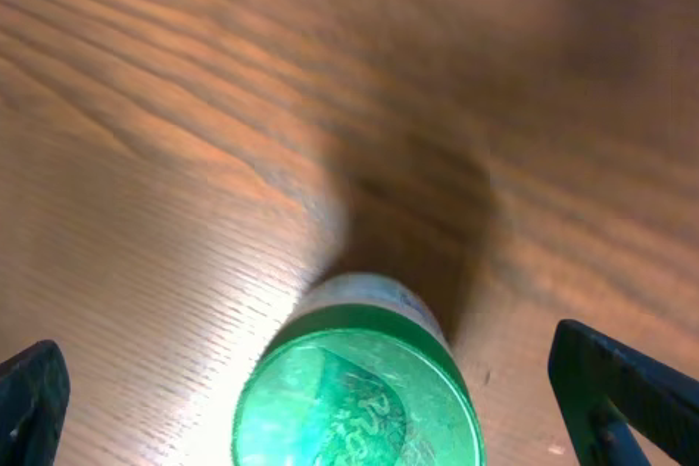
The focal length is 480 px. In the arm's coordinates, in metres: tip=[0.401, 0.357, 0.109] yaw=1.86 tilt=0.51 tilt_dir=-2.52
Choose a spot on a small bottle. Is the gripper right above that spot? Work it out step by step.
Small bottle: pixel (355, 399)
Where the gripper would land: (319, 336)
Offset right in the image ~ 0.010 m
Offset up in the image ~ -0.015 m
Image right, in the arm's axes = (cos(yaw), sin(yaw)) = (cos(1.86), sin(1.86)) = (-0.285, 0.958)
Image up, in the arm's axes = (-sin(yaw), cos(yaw)) = (-0.958, -0.285)
Move = offset right * image right + offset up * image up = 0.010 * (-0.285, 0.958) + (-0.015) * (-0.958, -0.285) = (0.012, 0.014) m
Target = tip + move = (0.401, 0.357) + (0.012, 0.014) = (0.413, 0.371) m
Distance to move = sqrt(0.012**2 + 0.014**2) = 0.018 m
Lined up (within 0.02 m)? 0.018 < 0.02, so yes
